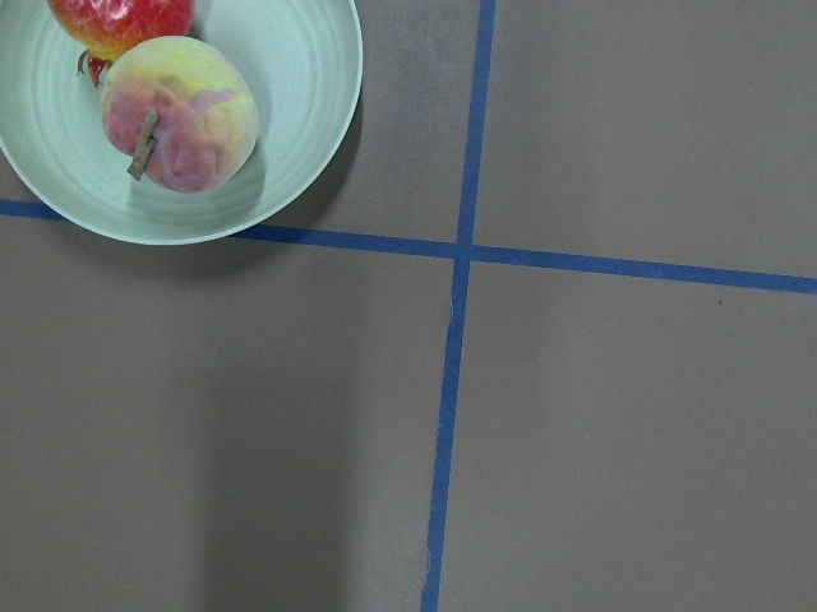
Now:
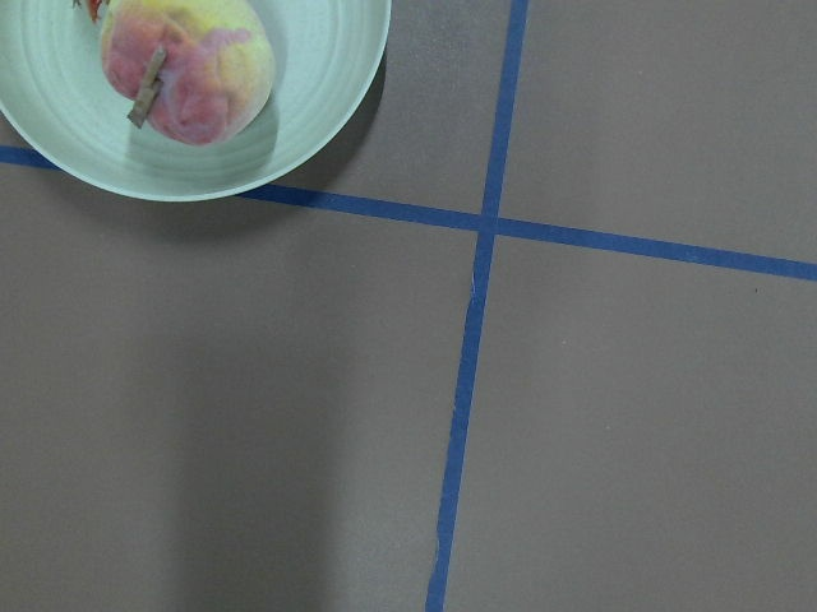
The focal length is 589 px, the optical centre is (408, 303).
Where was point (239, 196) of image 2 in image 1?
[232, 237]
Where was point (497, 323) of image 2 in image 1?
[476, 343]
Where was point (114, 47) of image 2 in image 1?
[112, 111]
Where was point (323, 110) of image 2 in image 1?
[306, 155]
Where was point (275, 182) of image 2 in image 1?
[264, 223]
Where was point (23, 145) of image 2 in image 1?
[34, 200]
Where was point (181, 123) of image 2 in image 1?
[175, 174]
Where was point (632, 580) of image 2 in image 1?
[617, 584]
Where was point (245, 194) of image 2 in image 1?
[237, 235]
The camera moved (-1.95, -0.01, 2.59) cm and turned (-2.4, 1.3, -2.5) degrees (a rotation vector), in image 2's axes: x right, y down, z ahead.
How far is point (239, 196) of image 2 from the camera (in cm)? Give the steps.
Same point in image 1: (232, 237)
Lens distortion: small
With the camera's turn undone = (232, 237) rotated by (2.4, -1.3, 2.5) degrees = (220, 203)
Disparity in x = 220 - 239 = -19 px
Pixels from centre = 220 - 408 = -188 px
Depth = (focal length × move right - pixels from centre × move ahead) / disparity = (589 × (-1.95) - (-188) × 2.59) / (-19) = (-1148.55 - (-486.92)) / (-19) = -661.63 / (-19) = 34.8 cm
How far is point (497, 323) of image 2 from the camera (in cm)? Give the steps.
Same point in image 1: (476, 343)
Lens distortion: small
With the camera's turn undone = (476, 343) rotated by (2.4, -1.3, 2.5) degrees = (461, 321)
Disparity in x = 461 - 497 = -36 px
Pixels from centre = 461 - 408 = 53 px
Depth = (focal length × move right - pixels from centre × move ahead) / disparity = (589 × (-1.95) - 53 × 2.59) / (-36) = (-1148.55 - 137.27) / (-36) = -1285.82 / (-36) = 35.7 cm
